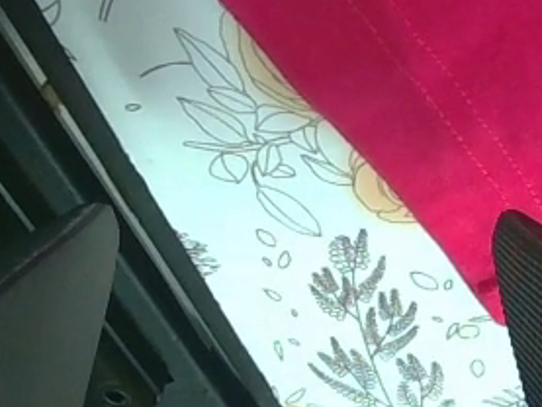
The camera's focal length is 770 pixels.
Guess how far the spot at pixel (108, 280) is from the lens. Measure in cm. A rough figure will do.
I'd say 15 centimeters.

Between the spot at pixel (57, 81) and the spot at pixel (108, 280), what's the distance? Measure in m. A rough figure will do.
Estimated: 0.05 meters.

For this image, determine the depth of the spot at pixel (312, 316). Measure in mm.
About 213 millimeters from the camera.

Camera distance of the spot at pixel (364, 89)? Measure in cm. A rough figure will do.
It's roughly 16 centimeters from the lens.

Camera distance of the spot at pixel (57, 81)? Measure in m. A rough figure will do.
That's 0.18 meters.

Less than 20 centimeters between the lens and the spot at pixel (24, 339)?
yes

